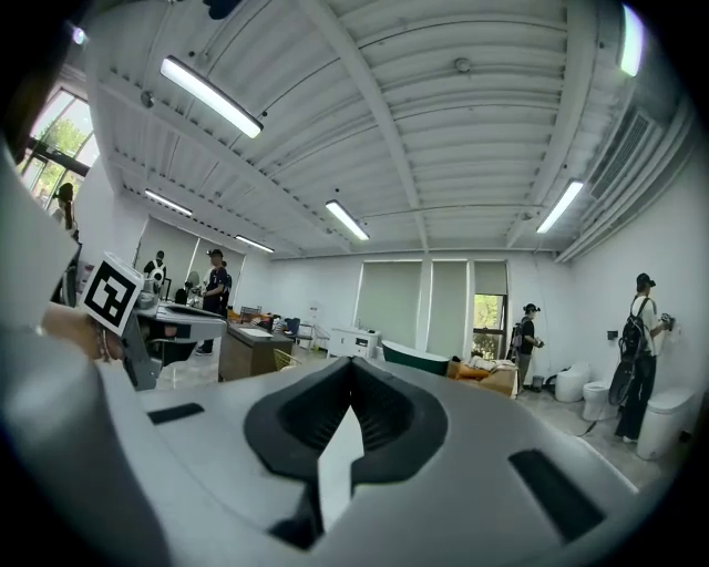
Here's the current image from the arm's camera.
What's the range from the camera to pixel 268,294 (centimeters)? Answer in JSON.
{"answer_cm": 560}

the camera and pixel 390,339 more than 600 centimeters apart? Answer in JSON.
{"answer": false}

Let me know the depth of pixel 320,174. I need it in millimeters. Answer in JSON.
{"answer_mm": 2034}

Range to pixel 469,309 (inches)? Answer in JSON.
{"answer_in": 115}

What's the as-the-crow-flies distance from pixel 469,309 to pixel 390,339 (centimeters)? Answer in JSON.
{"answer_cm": 176}

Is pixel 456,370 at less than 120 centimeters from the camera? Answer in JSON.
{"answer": false}

